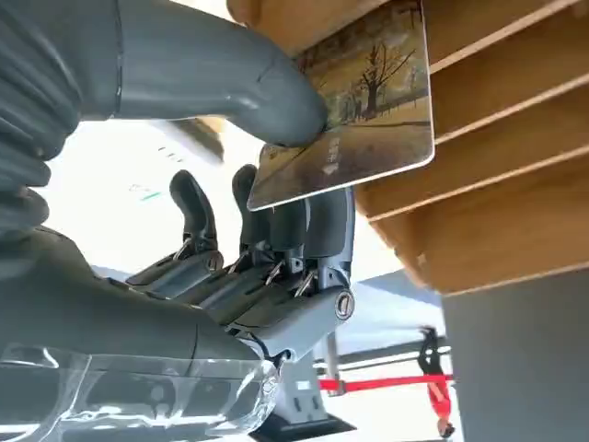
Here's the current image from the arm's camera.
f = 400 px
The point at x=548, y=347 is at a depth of 10.5 inches.
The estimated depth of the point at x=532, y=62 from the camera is 5.5 inches.
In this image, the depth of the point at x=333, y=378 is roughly 79.3 inches.
